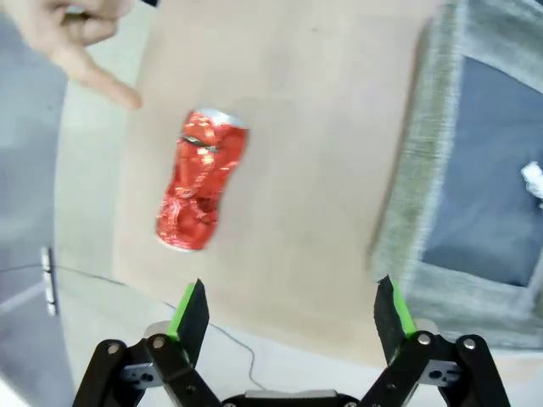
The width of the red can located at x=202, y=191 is 0.05 metres.
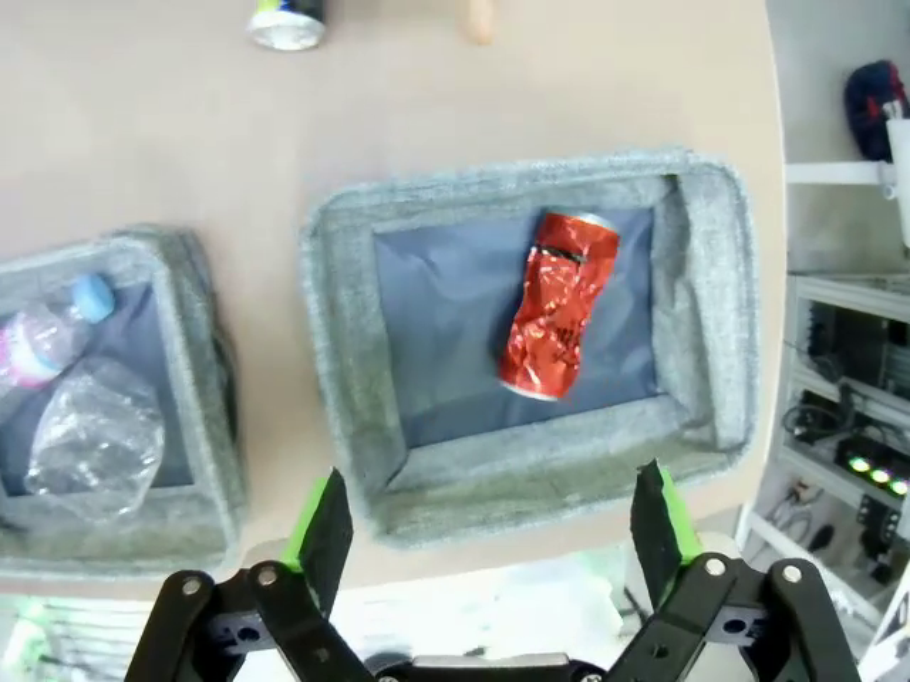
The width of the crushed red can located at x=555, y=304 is 0.05 metres.
